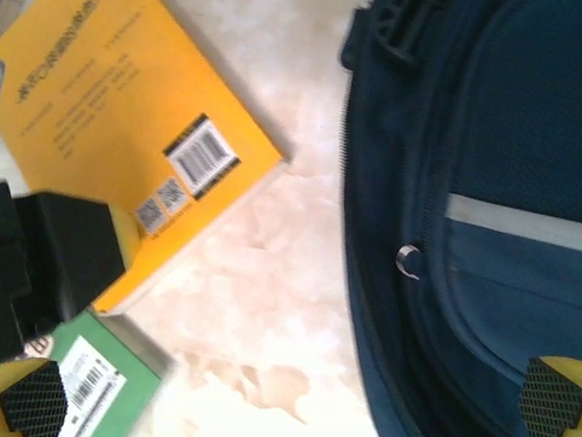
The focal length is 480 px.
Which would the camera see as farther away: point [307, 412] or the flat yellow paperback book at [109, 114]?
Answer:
flat yellow paperback book at [109, 114]
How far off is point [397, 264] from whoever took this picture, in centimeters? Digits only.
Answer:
19.9
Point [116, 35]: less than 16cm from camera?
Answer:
No.
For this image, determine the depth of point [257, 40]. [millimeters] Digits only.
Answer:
276
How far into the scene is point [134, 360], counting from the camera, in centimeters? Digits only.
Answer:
28.0
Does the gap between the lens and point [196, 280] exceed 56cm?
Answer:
No.
